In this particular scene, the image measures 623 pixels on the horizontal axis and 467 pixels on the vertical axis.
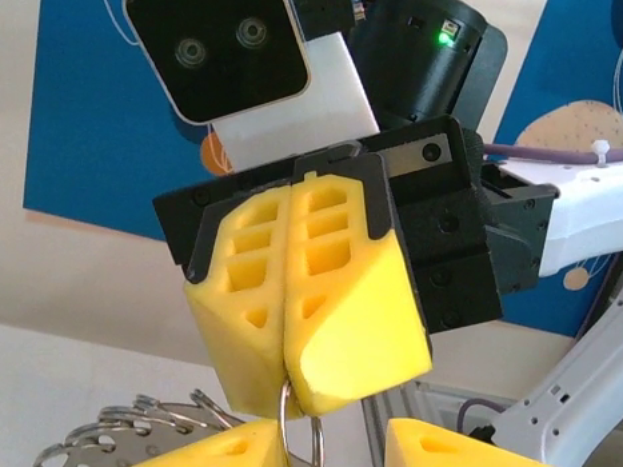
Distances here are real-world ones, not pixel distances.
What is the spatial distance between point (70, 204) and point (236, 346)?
2.045 feet

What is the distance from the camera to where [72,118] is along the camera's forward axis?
62.1 cm

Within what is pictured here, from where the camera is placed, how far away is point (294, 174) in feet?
0.496

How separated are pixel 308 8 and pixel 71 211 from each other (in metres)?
0.594

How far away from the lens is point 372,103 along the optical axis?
0.221m

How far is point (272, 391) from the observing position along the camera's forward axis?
0.319 feet

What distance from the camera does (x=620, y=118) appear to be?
63.9 cm

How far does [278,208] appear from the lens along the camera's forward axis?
0.450 feet

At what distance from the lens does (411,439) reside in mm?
79

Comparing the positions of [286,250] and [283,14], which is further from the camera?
[283,14]

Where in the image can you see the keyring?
(302,443)

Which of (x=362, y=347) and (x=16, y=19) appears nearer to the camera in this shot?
(x=362, y=347)

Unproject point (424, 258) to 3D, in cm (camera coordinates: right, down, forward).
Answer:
(3.7, 0.8, 17.0)

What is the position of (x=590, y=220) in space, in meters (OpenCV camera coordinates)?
(0.157, -0.007, 0.291)

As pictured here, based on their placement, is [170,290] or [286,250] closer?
[286,250]

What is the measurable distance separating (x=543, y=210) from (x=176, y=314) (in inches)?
21.67

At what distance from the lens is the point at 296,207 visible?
133mm

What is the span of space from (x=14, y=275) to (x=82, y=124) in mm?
224
